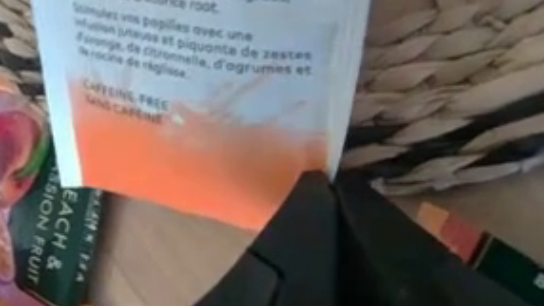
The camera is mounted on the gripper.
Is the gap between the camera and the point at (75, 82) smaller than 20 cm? yes
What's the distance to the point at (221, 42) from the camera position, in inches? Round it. approximately 4 in
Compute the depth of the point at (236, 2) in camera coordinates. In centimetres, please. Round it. approximately 10 cm
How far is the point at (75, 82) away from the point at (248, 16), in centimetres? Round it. approximately 4 cm
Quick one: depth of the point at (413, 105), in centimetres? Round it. approximately 11 cm
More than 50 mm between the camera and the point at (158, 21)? yes
